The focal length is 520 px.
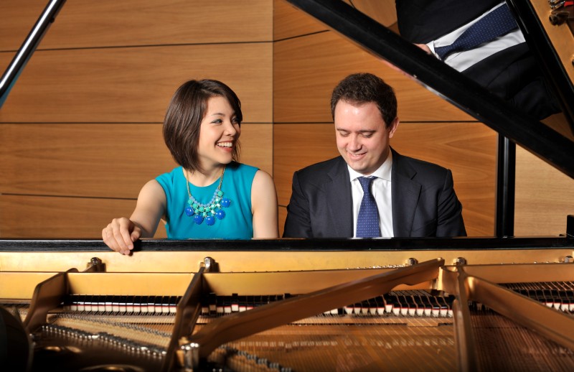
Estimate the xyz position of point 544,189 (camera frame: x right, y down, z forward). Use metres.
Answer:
(1.43, 0.02, 2.91)

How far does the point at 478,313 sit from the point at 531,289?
6.1 inches

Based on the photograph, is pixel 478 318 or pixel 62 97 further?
pixel 62 97

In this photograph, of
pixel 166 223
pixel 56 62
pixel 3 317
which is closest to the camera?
pixel 3 317

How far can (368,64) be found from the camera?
375cm

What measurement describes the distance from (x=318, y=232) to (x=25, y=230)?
355 centimetres

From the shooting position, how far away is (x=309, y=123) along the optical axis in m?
4.02

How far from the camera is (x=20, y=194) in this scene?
4750mm

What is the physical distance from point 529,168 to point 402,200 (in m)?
1.10

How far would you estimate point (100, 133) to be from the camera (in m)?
4.46

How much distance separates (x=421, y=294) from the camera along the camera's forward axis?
1.36 metres

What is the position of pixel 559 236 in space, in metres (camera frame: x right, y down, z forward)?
(0.75, 0.14, 1.45)

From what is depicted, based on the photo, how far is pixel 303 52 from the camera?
4.00 meters

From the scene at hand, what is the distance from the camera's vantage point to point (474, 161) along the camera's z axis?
10.7 ft

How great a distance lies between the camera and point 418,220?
2234mm

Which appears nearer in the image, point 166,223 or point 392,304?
point 392,304

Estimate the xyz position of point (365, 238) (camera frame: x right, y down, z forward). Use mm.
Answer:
(212, 141, 1419)

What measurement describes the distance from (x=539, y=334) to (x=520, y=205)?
1.97 m

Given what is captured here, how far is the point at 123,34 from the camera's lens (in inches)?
171

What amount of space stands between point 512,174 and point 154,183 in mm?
1905

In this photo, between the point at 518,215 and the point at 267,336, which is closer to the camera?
the point at 267,336

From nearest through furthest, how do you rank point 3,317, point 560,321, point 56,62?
1. point 3,317
2. point 560,321
3. point 56,62

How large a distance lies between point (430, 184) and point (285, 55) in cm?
217
